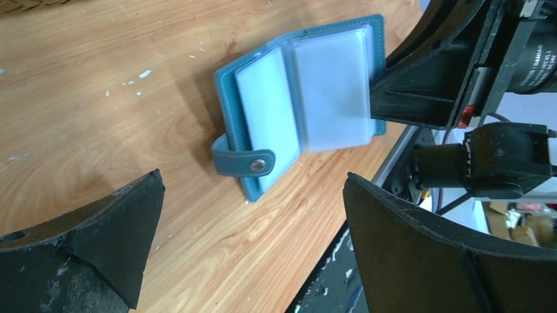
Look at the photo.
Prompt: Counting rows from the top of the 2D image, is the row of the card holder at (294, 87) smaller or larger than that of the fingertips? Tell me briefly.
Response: The row number is smaller for the card holder at (294, 87).

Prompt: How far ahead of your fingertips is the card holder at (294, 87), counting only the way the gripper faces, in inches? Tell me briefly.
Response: 4.3 in ahead.

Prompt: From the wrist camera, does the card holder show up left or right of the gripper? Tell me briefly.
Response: I'm going with right.

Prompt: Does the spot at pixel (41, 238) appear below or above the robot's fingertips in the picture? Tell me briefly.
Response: In the picture, the spot at pixel (41, 238) is below the robot's fingertips.

